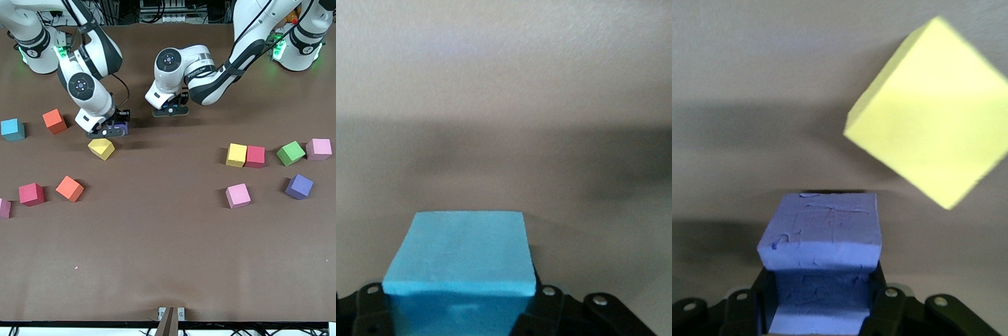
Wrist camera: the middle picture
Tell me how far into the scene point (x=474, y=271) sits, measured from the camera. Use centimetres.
10.9 centimetres
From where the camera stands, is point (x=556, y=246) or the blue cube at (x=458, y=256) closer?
the blue cube at (x=458, y=256)
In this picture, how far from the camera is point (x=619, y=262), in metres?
0.168 metres
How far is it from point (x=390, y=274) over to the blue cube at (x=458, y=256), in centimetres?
2.9 centimetres
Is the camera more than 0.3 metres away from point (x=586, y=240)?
no
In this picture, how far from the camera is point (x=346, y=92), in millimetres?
128 millimetres
